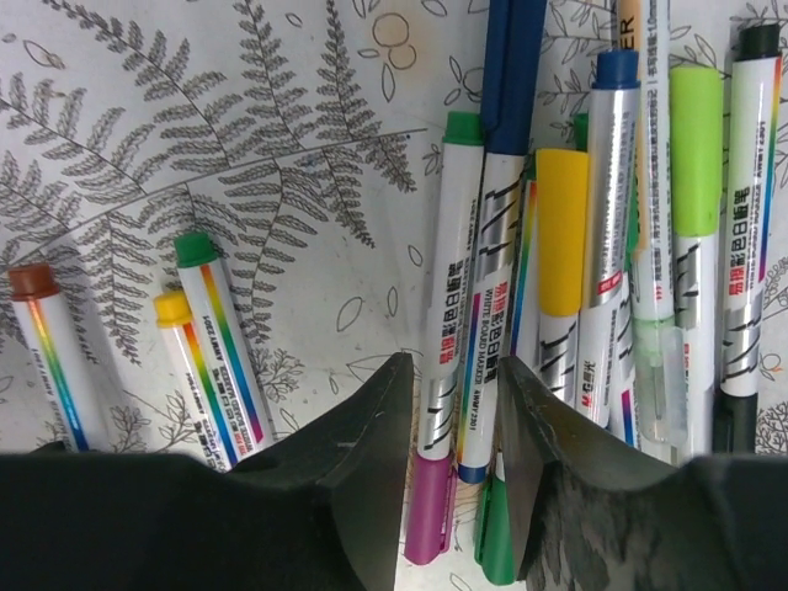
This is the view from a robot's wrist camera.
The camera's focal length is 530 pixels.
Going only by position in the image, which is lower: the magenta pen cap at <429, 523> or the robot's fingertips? the magenta pen cap at <429, 523>
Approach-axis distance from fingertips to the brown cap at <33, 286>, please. around 0.9 cm
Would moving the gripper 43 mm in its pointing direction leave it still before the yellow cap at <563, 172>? no
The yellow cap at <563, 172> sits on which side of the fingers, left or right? right
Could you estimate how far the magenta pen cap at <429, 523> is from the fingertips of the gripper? around 5.7 cm
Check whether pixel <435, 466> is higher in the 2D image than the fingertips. no
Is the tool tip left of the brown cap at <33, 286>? no
